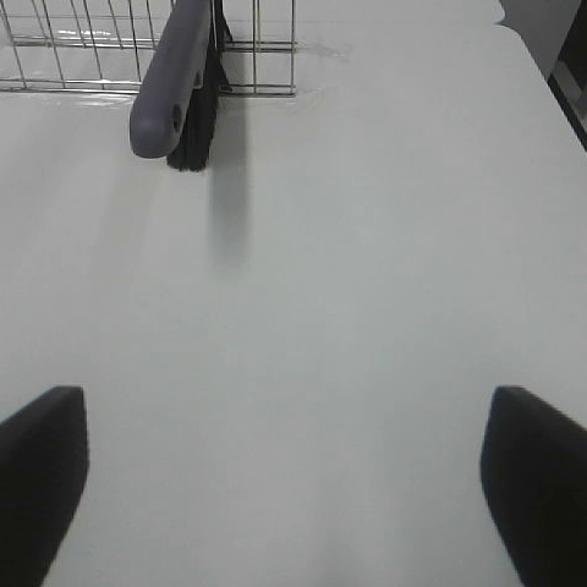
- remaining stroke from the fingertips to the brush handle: 25.6cm
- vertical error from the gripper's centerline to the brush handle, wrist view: 2.9cm up
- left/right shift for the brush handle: 6.8cm left
